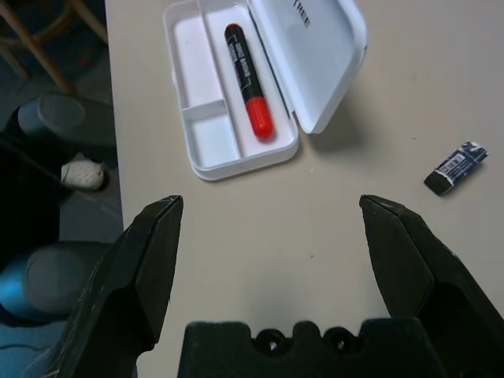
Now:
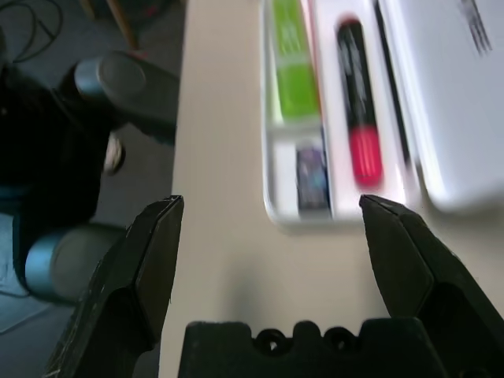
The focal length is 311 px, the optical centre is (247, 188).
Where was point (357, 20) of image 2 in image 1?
[239, 26]
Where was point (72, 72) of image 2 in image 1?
[16, 115]
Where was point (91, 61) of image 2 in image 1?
[31, 103]
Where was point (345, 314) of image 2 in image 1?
[264, 226]
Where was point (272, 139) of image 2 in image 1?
[190, 120]
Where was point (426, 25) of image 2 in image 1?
[281, 19]
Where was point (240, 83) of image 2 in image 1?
[160, 86]
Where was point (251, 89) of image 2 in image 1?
[169, 88]
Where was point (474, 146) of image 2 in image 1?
[316, 85]
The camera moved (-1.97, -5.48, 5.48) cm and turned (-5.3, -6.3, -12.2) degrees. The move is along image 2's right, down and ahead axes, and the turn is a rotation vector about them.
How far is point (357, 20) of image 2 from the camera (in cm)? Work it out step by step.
Same point in image 1: (239, 26)
Lens distortion: small
With the camera's turn undone = (239, 26) rotated by (5.3, 6.3, 12.2) degrees = (313, -8)
Shift in x = 313 - 357 = -44 px
Pixels from centre = 313 - 247 = 66 px
Depth = (focal length * move right - pixels from centre * move ahead) / shift = (311 * (-1.97) - 66 * 5.48) / (-44) = (-612.67 - 361.68) / (-44) = -974.35 / (-44) = 22.1 cm
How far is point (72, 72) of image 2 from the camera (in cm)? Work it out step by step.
Same point in image 1: (16, 115)
Lens distortion: small
With the camera's turn undone = (16, 115) rotated by (5.3, 6.3, 12.2) degrees = (81, 48)
Shift in y = 48 - 72 = -24 px
Pixels from centre = 48 - 188 = -140 px
Depth = (focal length * move down - pixels from centre * move ahead) / shift = (311 * (-5.48) - (-140) * 5.48) / (-24) = (-1704.28 - (-767.2)) / (-24) = -937.08 / (-24) = 39.0 cm
